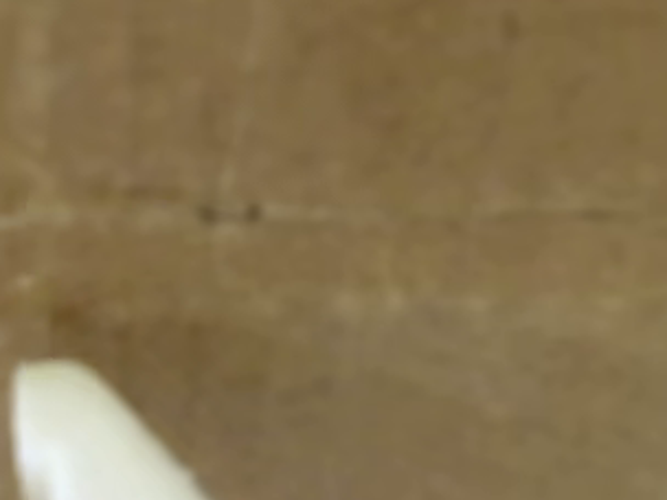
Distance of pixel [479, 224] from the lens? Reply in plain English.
From the lens, pixel [479, 224] is about 9.2 cm away.

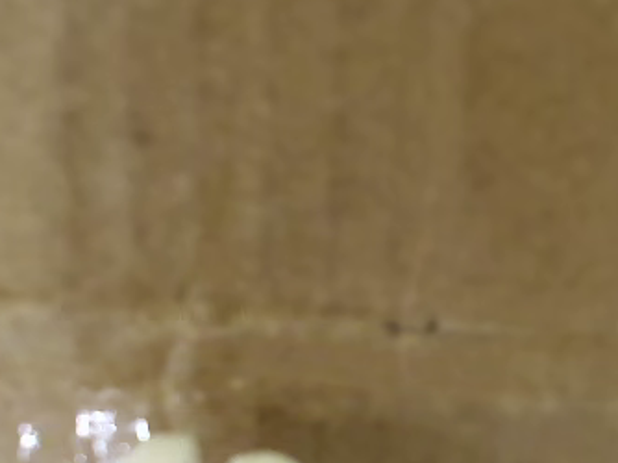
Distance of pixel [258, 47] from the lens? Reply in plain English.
From the lens, pixel [258, 47] is about 8.4 cm away.

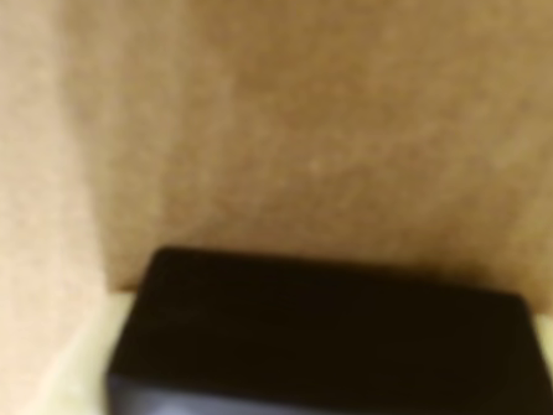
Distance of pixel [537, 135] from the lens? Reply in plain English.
From the lens, pixel [537, 135] is about 8.6 cm away.

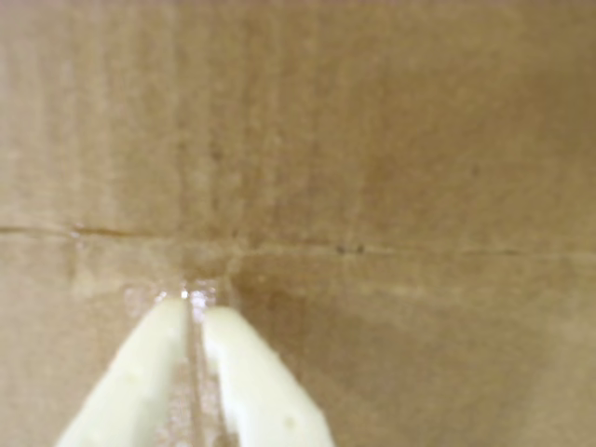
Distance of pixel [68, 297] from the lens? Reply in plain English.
From the lens, pixel [68, 297] is about 9.1 cm away.

